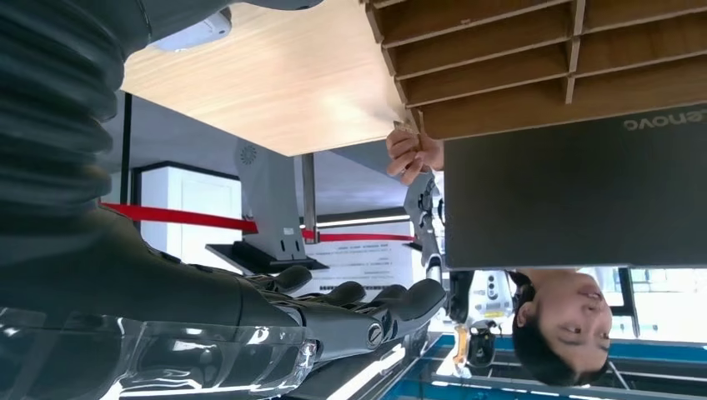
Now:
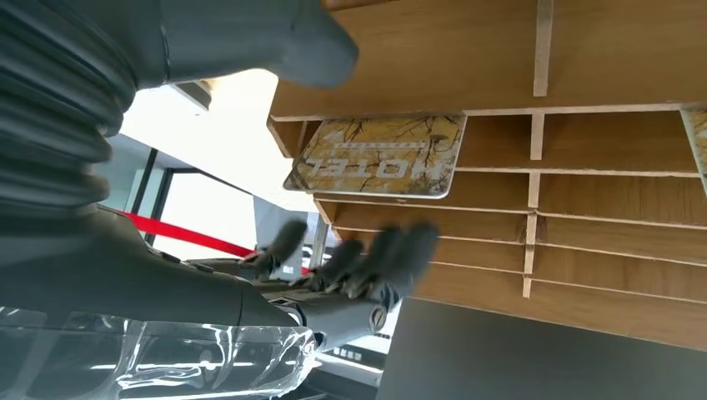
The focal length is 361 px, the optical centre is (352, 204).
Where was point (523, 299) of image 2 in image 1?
[563, 106]
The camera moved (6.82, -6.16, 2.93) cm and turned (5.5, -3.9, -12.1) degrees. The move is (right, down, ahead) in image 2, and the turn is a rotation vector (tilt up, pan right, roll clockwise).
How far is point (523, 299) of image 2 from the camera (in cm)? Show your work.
Match in image 1: (563, 106)
Lens distortion: small
With the camera's turn undone = (563, 106) rotated by (-5.5, 3.9, 12.1) degrees = (607, 189)
Parallax in y = 189 − 299 = -110 px
Pixels from centre = 189 − 204 = -15 px
Depth = (focal length × move down − pixels from centre × move ahead) ÷ parallax = (361 × (-6.16) − (-15) × 2.93) ÷ (-110) = (-2223.76 − (-43.95)) ÷ (-110) = -2179.81 ÷ (-110) = 19.8 cm
